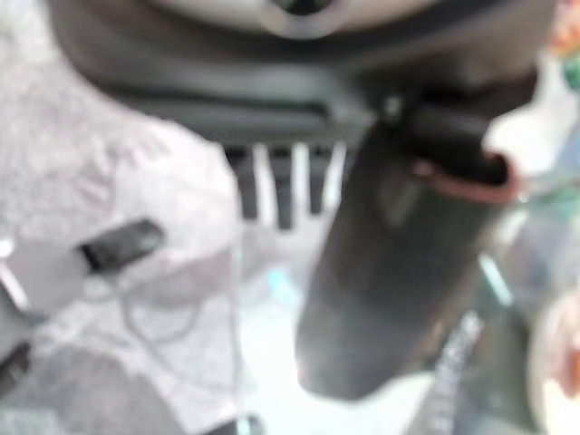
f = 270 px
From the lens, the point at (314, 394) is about 4 inches away.
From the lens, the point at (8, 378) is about 8 inches away.
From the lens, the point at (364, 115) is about 2 inches away.
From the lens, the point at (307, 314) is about 3 inches away.
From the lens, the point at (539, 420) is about 11 inches away.
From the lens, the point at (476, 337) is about 11 inches away.
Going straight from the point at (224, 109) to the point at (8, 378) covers 12 inches.
